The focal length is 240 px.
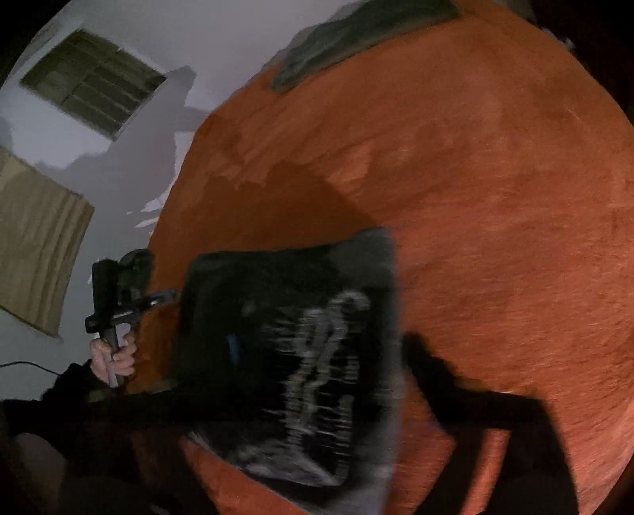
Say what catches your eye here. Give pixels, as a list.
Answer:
- plain white wall (222, 35)
- orange bed cover (495, 197)
- tan curtain (38, 246)
- slatted vent (92, 81)
- folded dark garment (285, 349)

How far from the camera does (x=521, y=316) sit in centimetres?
13.0

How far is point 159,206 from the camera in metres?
0.907

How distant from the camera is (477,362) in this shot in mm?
141
